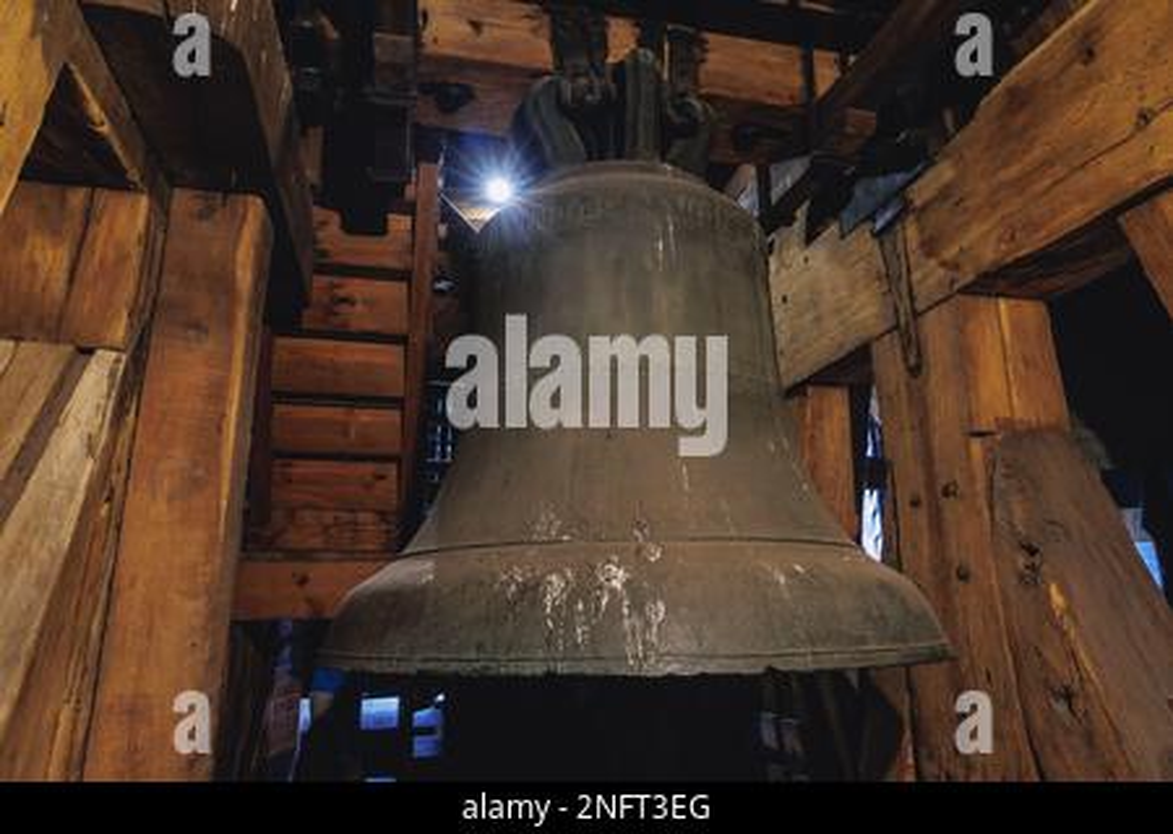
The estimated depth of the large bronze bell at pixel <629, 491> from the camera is 215 centimeters.
